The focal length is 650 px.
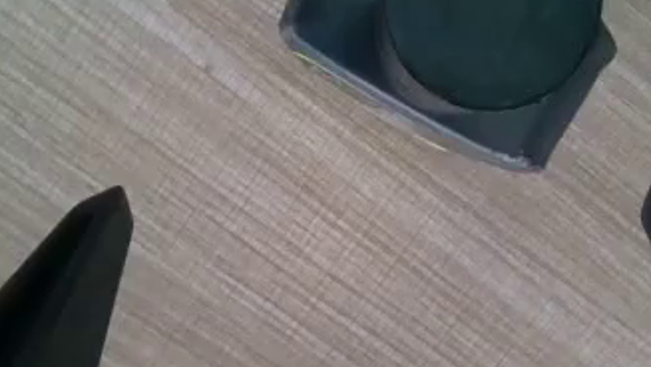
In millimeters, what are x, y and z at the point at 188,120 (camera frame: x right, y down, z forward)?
(-47, -21, 226)

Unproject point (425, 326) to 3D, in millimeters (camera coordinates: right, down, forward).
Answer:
(37, 53, 236)

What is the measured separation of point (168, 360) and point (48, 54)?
11.5cm

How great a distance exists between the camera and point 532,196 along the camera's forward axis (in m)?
0.232

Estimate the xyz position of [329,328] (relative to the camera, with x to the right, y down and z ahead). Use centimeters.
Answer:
(0.1, 5.4, 23.5)

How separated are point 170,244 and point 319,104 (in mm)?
73

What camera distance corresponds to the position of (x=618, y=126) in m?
0.230

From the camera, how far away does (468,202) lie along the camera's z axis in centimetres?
23.1

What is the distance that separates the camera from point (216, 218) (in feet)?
0.755

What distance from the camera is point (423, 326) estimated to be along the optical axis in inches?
9.29

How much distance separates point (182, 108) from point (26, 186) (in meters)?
0.062

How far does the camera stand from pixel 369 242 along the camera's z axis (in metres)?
0.232

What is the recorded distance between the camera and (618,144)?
9.07 inches

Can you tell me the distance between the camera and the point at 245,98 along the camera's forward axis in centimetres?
22.6

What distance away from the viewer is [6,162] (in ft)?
0.743

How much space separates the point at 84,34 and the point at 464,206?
0.144m

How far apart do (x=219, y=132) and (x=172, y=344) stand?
0.261 ft

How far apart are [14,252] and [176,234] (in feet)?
0.192
